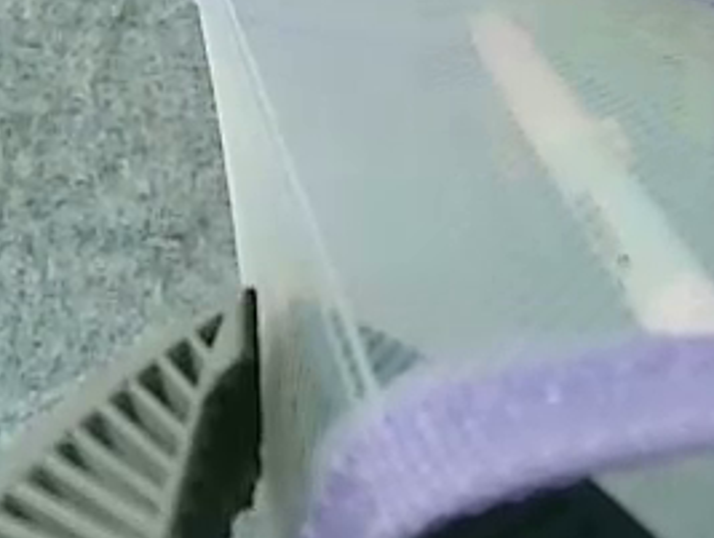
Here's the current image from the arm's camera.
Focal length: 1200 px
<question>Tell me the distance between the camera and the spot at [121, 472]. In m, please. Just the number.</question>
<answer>0.105</answer>
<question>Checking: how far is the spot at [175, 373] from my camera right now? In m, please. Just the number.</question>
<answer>0.121</answer>
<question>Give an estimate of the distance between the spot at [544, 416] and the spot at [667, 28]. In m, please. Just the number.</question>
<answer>0.187</answer>
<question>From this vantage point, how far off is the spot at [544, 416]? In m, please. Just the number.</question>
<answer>0.101</answer>
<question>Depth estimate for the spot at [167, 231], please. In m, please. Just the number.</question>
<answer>0.287</answer>
